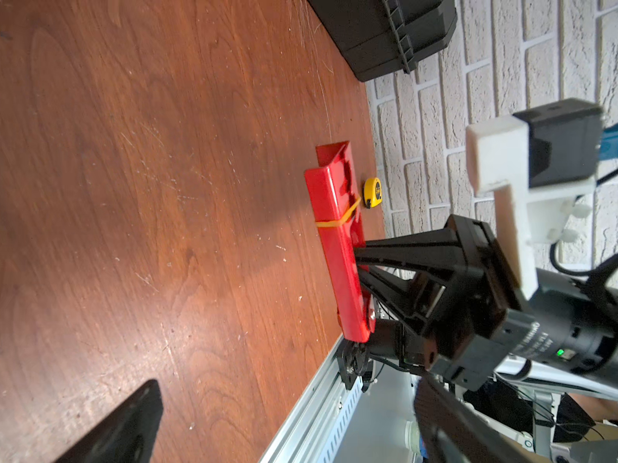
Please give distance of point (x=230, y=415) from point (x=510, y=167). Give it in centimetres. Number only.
26.4
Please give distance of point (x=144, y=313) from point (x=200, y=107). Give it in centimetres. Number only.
16.4
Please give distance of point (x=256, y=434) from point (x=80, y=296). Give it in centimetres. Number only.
20.5
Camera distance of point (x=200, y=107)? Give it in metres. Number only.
0.223
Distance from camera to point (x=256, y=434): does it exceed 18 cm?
Yes
